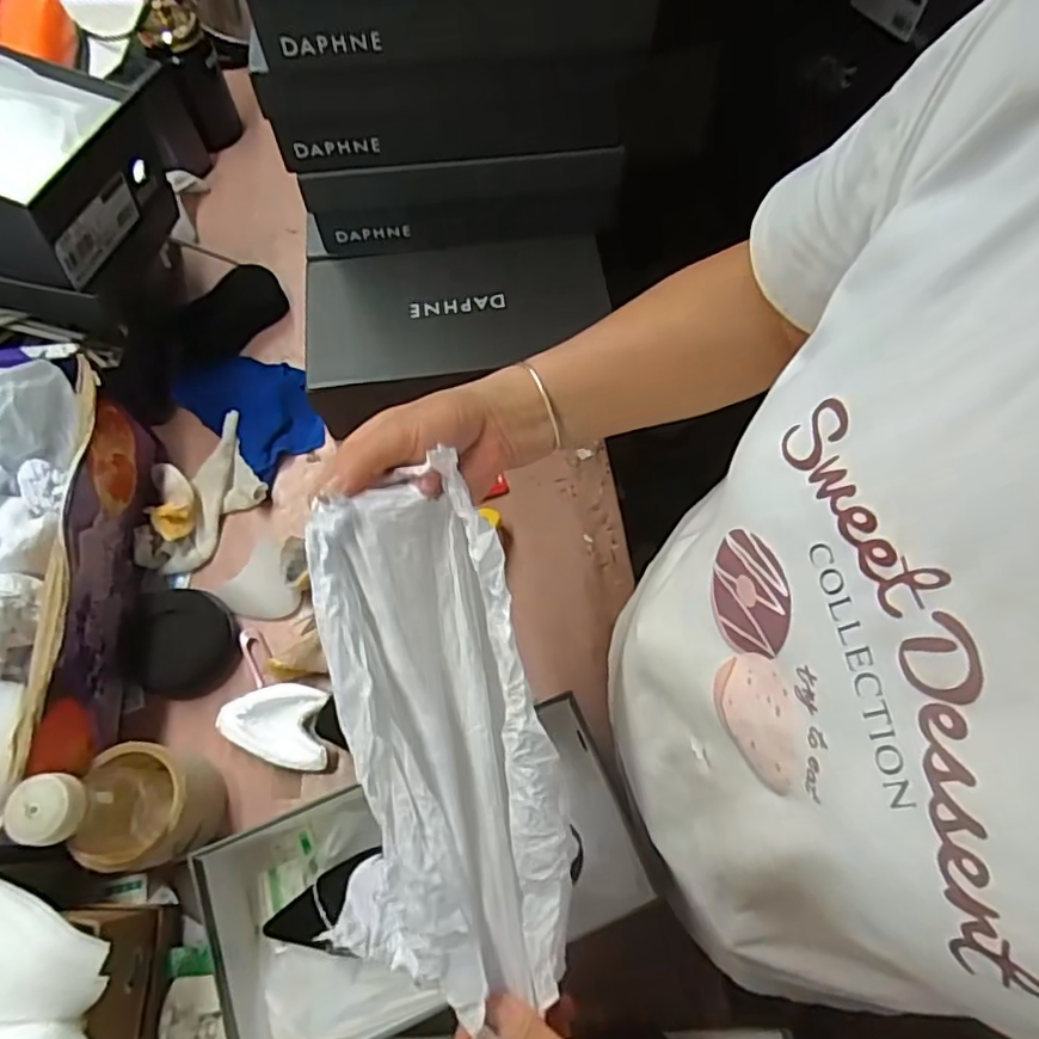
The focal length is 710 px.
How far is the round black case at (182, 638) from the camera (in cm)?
62.8
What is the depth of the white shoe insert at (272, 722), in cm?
59.9
